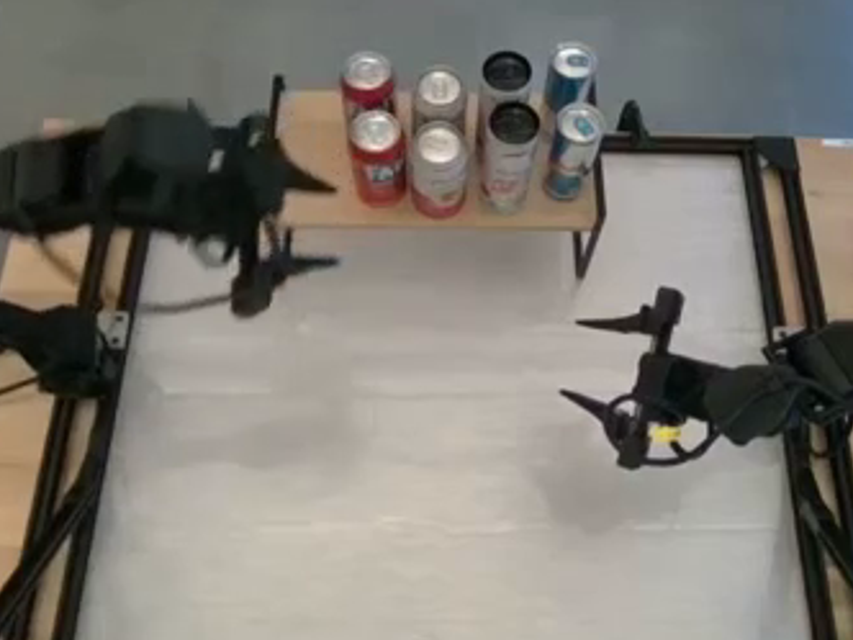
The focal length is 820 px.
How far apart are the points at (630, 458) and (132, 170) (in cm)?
51.8
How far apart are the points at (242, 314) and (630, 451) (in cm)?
38.8
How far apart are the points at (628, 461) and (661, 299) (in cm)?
15.9
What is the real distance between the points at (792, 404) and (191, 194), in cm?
55.1
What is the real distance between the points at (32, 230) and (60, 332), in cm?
31.1
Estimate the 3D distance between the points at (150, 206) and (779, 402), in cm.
54.1
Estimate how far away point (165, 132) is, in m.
0.601
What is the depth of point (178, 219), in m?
0.674
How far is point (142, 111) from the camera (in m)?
0.601
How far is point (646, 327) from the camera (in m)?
0.807
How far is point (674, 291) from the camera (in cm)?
79.2
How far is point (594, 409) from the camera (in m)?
0.825
